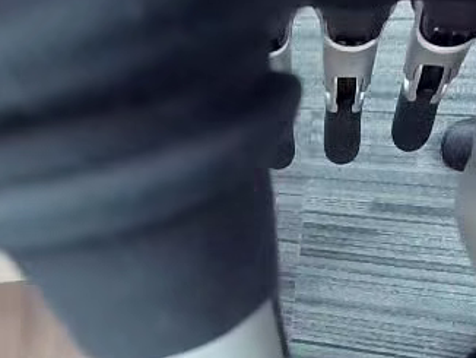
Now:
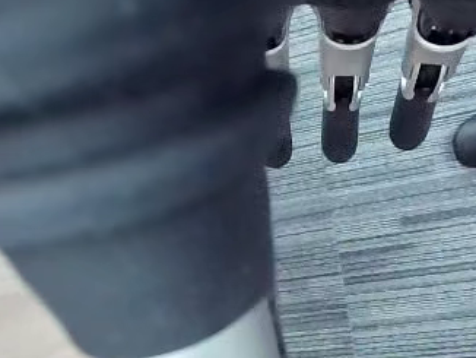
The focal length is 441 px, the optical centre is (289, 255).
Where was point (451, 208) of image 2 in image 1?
[422, 204]
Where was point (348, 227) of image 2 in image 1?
[318, 198]
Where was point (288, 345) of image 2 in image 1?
hidden
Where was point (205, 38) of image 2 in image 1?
on the gripper
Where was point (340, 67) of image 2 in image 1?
on the gripper
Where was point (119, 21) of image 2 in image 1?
on the gripper
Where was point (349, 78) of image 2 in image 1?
on the gripper
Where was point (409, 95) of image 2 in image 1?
on the gripper
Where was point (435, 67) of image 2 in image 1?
on the gripper
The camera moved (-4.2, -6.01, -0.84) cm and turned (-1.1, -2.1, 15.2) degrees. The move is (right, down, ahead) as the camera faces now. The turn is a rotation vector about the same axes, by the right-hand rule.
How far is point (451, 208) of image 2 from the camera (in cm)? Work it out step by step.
Same point in image 1: (422, 204)
Lens distortion: small
With the camera's turn undone = (422, 204) rotated by (1.1, 2.1, -15.2) degrees = (421, 159)
Disparity in y = 159 - 208 = -49 px
Pixels from centre = 159 - 255 = -96 px
Depth = (focal length * move down - pixels from centre * move ahead) / disparity = (441 * (-6.01) - (-96) * (-0.84)) / (-49) = (-2650.41 - 80.64) / (-49) = -2731.05 / (-49) = 55.7 cm
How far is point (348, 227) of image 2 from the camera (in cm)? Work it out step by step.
Same point in image 1: (318, 198)
Lens distortion: small
With the camera's turn undone = (318, 198) rotated by (1.1, 2.1, -15.2) degrees = (317, 182)
Disparity in y = 182 - 227 = -45 px
Pixels from centre = 182 - 255 = -73 px
Depth = (focal length * move down - pixels from centre * move ahead) / disparity = (441 * (-6.01) - (-73) * (-0.84)) / (-45) = (-2650.41 - 61.32) / (-45) = -2711.73 / (-45) = 60.3 cm
